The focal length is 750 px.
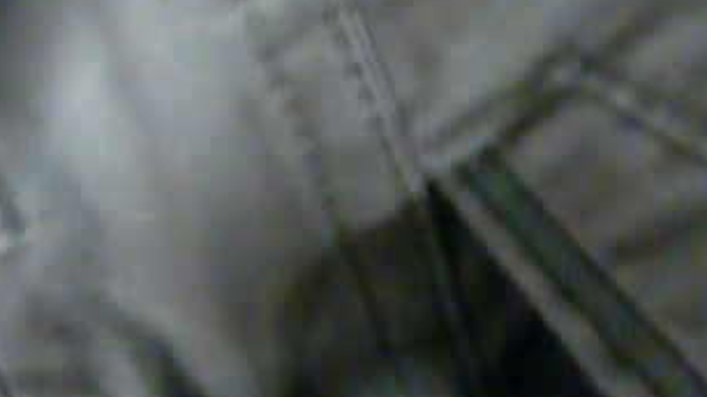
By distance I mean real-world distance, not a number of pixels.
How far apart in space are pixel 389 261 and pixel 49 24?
0.168ft

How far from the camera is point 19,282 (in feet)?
0.30

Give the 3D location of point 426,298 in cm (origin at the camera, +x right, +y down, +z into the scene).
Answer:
(1.0, 1.3, 10.0)

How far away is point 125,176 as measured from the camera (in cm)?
9.1

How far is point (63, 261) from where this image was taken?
0.09 meters

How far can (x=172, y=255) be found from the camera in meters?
0.09

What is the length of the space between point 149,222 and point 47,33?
0.03m

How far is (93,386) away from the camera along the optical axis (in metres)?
0.10

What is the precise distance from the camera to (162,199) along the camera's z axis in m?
0.09

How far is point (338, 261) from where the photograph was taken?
9.9 centimetres

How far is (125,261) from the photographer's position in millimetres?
93

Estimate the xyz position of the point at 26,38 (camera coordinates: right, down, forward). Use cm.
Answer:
(-3.8, -1.9, 8.6)

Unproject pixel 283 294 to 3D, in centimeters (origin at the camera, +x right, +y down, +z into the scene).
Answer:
(-0.9, 1.3, 9.9)

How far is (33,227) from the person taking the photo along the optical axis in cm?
9.0
